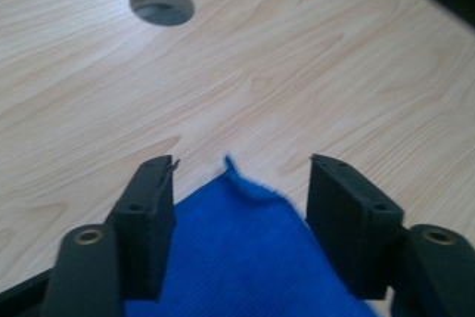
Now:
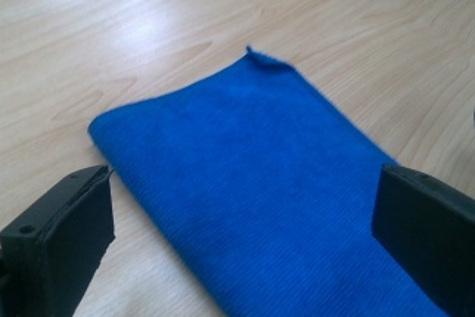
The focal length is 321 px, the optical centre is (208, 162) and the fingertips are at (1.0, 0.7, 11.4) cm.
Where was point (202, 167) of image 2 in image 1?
out of view
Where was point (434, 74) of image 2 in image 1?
[463, 184]
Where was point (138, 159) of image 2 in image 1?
out of view
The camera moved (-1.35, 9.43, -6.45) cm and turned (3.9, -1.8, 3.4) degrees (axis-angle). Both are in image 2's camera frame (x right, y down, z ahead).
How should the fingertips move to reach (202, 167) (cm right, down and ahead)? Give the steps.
Match in image 1: out of view, so can't triangulate
Estimated depth ≈ 18.3 cm
Right of the camera = (x - centre x) · depth / focal length = (202 - 208) · 18.3 / 321 = -0.3 cm
Down from the camera = (y - centre y) · depth / focal length = (167 - 162) · 18.3 / 321 = 0.3 cm
From the fingertips = (right, down, depth) - fingertips = (-0.3, 0.3, 18.3) - (1.0, 0.7, 11.4) = (-1.3, -0.4, 6.9) cm
Is that point where the fingertips would close? no
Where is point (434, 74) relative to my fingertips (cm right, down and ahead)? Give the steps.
Match in image 1: (463, 184)
Lens distortion: small
Corrected for the turn = (463, 184) rotated by (-3.9, 1.8, -3.4) degrees = (483, 191)
Disparity in y = 191 - 74 = 117 px
Pixels from centre = 191 - 162 = 29 px
Depth = (focal length · move down - pixels from centre · move ahead) / disparity = (321 · 9.43 - 29 · (-6.45)) / 117 = (3027.03 - (-187.05)) / 117 = 3214.08 / 117 = 27.5 cm
Right of the camera ≈ 19.6 cm
Down from the camera ≈ -7.6 cm
From the fingertips = (right, down, depth) - fingertips = (19.6, -7.6, 27.5) - (1.0, 0.7, 11.4) = (18.6, -8.3, 16.1) cm
Is that point where the fingertips would close? no
